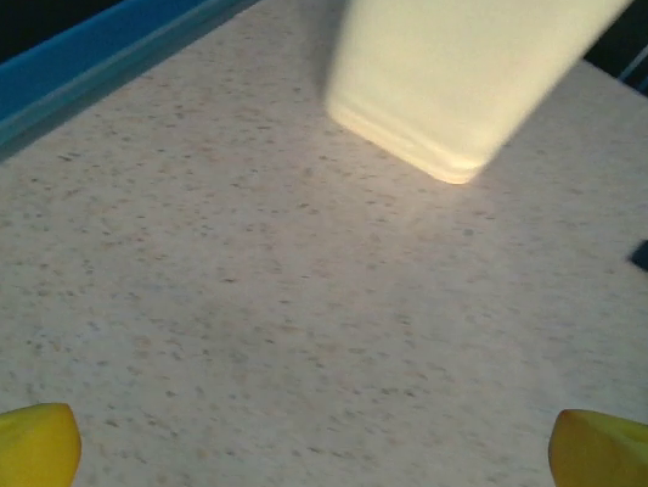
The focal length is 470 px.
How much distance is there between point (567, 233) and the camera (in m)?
0.310

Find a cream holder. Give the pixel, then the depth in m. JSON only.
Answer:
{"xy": [465, 67], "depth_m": 0.249}

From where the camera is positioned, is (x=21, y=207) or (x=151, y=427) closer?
(x=151, y=427)

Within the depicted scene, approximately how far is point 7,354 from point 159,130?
5.75 inches

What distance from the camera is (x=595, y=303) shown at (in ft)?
0.933

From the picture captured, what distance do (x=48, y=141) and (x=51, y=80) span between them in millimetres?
50

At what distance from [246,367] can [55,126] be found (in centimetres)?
17.6

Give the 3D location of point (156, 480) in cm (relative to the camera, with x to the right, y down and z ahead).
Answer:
(-6.8, 9.5, 18.4)

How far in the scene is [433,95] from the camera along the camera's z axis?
0.268 meters

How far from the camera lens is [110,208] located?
243mm

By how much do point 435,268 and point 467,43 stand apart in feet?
0.386

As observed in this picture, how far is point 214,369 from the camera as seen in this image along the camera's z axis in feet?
0.697

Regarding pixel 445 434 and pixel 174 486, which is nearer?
pixel 174 486

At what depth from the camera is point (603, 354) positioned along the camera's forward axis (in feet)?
0.874

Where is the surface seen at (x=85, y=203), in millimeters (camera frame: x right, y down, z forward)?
(-124, -21, 242)

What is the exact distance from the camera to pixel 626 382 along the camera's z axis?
0.260 m

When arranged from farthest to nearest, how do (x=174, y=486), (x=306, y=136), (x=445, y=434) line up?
(x=306, y=136)
(x=445, y=434)
(x=174, y=486)

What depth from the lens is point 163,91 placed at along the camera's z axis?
0.294 meters
